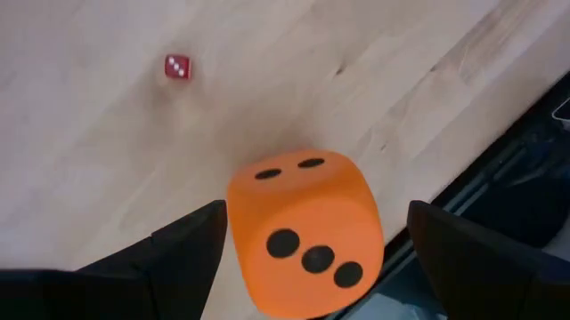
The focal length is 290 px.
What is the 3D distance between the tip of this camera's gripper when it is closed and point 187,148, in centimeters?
12.0

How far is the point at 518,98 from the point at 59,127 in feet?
1.144

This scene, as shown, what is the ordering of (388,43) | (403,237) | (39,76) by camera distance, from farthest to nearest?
1. (403,237)
2. (388,43)
3. (39,76)

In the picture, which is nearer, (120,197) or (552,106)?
(120,197)

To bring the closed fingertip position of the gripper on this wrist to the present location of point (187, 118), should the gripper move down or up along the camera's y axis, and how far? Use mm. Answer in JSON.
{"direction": "up", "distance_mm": 48}

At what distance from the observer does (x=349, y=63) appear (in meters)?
0.203

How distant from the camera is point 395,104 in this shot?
222mm

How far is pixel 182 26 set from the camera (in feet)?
0.568

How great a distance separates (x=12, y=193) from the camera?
0.590ft

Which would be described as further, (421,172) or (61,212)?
(421,172)

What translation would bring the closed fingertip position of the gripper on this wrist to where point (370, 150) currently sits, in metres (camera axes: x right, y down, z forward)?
(0.055, -0.029, 0.120)

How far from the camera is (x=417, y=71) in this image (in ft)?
0.713

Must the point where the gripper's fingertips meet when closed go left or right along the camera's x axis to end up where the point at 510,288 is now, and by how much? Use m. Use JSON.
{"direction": "right", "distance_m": 0.039}

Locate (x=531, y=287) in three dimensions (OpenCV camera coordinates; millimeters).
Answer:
(49, 25, 58)

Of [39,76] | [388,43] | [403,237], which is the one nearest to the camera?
[39,76]

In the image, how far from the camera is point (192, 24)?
17.4cm

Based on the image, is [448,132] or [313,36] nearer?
[313,36]

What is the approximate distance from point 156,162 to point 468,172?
0.260 meters

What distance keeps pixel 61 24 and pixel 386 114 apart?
216mm

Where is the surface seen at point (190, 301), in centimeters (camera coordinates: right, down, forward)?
(-2.6, 3.8, 7.8)

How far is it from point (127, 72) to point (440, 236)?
0.606 feet

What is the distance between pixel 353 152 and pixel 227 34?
0.406ft

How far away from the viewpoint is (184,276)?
7.4 cm

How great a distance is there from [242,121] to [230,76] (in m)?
0.031

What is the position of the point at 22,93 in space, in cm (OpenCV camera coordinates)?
(-15.3, -4.0, 16.5)

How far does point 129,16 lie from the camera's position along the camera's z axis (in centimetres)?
16.5

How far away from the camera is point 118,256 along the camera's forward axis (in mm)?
64
